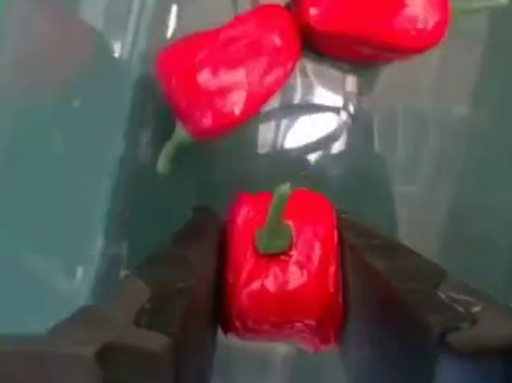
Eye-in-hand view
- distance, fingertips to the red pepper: 2 cm
